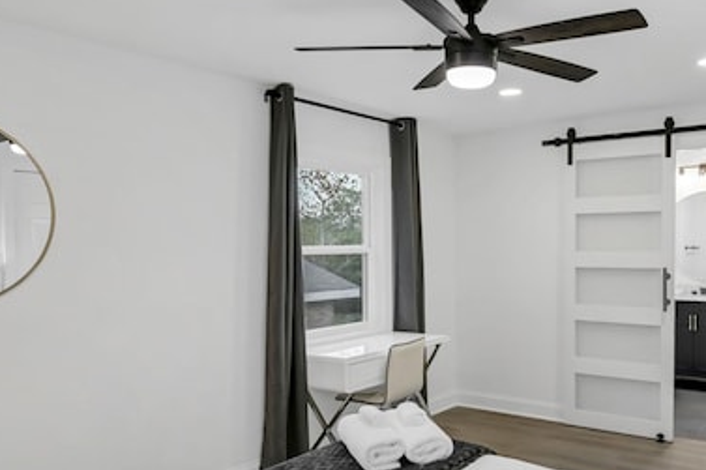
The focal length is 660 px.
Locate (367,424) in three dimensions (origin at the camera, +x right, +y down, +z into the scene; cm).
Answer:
(6, 71, 243)

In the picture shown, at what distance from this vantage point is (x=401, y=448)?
7.54 ft

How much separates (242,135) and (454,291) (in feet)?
8.23

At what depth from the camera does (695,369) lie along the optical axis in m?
5.83

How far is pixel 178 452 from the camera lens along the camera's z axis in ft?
11.9

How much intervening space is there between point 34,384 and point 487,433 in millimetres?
3023

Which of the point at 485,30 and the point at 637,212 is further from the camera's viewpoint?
the point at 637,212

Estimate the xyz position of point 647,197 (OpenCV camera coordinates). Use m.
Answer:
(2.12, -0.27, 4.57)

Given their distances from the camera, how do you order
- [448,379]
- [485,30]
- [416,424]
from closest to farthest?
[416,424] < [485,30] < [448,379]

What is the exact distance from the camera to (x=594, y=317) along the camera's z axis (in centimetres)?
483

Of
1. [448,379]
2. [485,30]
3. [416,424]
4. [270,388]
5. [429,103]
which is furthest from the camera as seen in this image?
[448,379]

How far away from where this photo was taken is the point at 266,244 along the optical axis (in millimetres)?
4082

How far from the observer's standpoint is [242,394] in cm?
393

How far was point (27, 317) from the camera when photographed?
3110 mm

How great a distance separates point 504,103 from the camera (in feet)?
14.8

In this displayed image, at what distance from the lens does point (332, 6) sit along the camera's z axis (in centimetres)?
280

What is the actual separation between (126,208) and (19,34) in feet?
2.84

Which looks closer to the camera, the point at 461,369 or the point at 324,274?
the point at 324,274

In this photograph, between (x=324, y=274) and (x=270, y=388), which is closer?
(x=270, y=388)

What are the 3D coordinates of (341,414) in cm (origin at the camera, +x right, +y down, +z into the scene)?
(-7, 120, 437)

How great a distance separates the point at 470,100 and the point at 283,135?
4.25 feet

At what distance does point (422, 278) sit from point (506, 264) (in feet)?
2.73

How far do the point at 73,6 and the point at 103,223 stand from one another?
99cm
